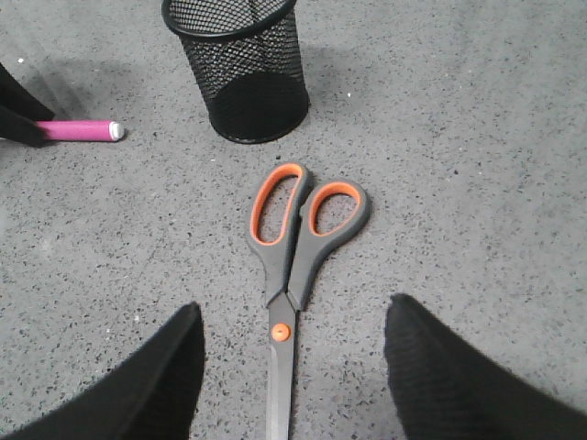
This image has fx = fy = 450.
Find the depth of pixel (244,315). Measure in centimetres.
26.4 cm
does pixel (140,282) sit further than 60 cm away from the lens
no
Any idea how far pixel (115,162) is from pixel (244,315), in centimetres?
17.4 cm
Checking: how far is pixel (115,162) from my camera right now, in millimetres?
353 mm
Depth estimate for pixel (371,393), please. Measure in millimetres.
229 mm
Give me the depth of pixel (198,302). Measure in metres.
0.273 m
